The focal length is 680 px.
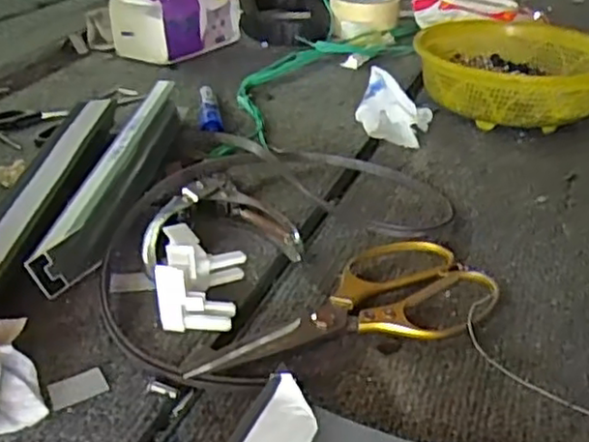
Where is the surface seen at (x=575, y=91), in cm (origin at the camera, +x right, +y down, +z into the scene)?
(25.5, -11.7, 61.8)

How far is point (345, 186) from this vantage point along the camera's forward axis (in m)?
0.55

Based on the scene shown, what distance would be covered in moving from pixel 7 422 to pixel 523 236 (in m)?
0.36

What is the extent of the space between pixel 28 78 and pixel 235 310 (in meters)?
0.51

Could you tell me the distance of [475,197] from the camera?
0.54 metres

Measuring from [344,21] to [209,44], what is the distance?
195mm

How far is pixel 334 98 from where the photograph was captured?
2.395 feet

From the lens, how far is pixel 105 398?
0.34 m

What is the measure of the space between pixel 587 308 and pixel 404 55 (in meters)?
0.52

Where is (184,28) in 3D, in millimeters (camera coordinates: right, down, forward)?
(-132, -230, 810)

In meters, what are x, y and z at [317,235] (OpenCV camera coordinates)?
(0.016, 0.010, 0.479)

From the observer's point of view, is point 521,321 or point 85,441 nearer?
point 85,441

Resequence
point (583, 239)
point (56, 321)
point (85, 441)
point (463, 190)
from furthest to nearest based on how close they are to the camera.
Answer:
point (463, 190), point (583, 239), point (56, 321), point (85, 441)

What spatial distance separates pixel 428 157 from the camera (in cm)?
60.4

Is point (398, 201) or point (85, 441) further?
point (398, 201)

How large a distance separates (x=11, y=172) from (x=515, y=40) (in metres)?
0.55

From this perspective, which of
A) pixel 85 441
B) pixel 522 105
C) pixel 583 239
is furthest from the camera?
pixel 522 105

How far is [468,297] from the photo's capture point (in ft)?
1.40

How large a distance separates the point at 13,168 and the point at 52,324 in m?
0.20

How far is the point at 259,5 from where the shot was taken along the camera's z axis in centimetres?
102.6

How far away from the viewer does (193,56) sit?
0.85 metres

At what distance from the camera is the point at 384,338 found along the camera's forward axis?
1.269 ft

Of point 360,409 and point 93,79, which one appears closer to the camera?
point 360,409
